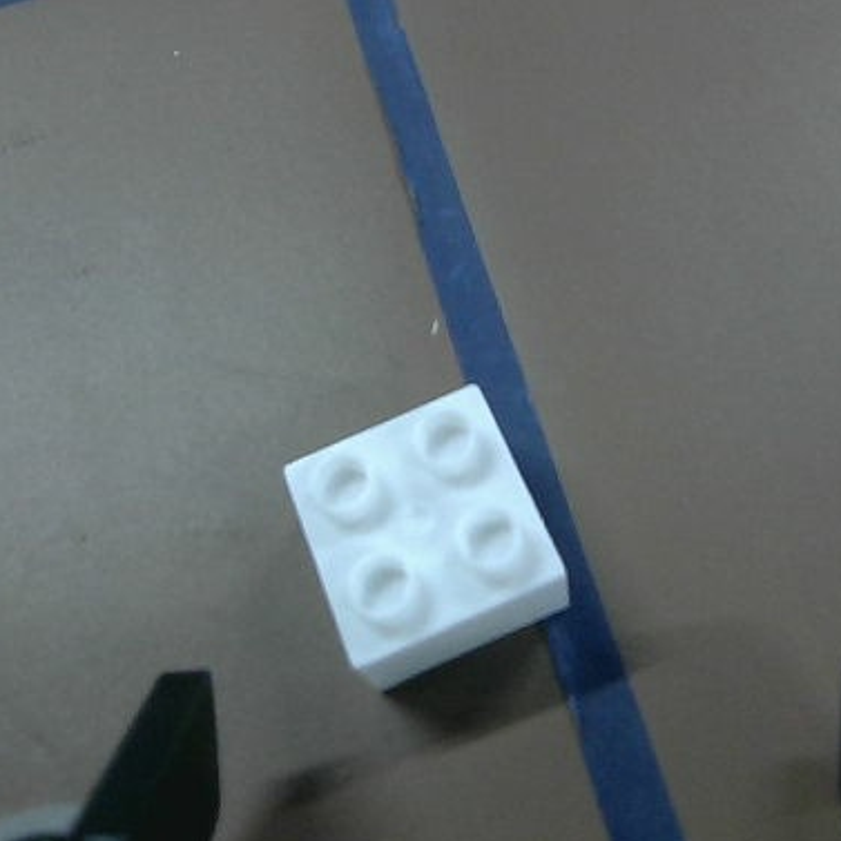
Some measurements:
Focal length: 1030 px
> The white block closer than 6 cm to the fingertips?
Yes.
